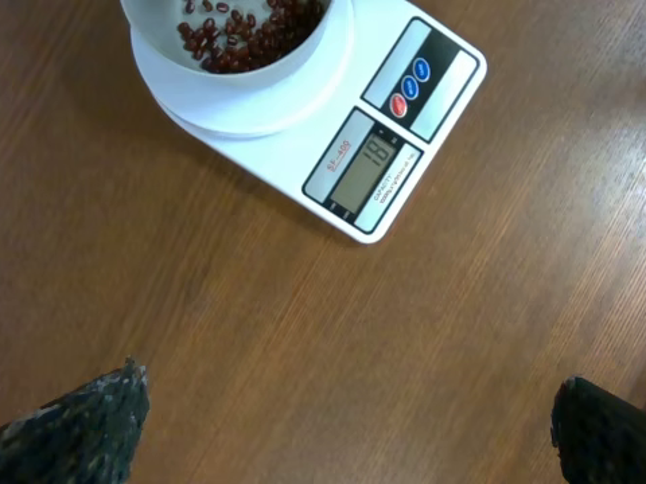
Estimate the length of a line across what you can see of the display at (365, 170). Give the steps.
Physical span ~ 5.1 cm
Edge pixels: (343, 206), (384, 141)
Apparent span = sqrt((384 - 343)**2 + (206 - 141)**2) = 77 px
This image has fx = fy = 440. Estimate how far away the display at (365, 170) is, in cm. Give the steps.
Distance = focal length * physical span / apparent span = 440 * 5.1 / 77 = 29.1 cm
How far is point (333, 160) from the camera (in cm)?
28.9
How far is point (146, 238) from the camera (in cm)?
31.0
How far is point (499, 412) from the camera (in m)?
0.299
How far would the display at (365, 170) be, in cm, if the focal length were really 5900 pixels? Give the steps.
Distance = focal length * physical span / apparent span = 5900 * 5.1 / 77 = 390.8 cm
